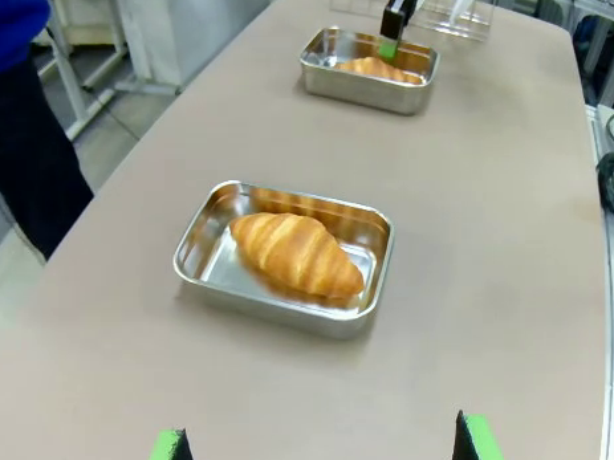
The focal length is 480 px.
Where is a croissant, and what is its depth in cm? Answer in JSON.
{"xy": [291, 247], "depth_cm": 43.6}
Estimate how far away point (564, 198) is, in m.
0.550
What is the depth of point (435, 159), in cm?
57.4
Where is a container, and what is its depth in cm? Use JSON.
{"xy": [211, 267], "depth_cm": 47.5}
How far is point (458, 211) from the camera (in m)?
0.527
